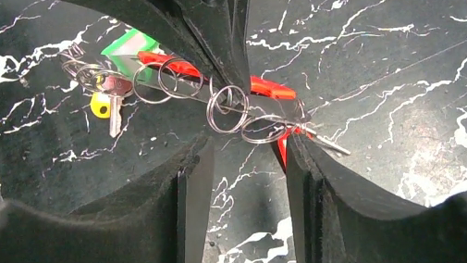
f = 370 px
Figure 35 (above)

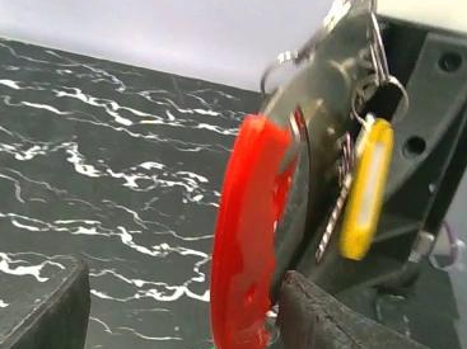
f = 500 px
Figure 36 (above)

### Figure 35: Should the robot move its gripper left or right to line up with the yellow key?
Left.

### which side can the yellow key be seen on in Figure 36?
Right.

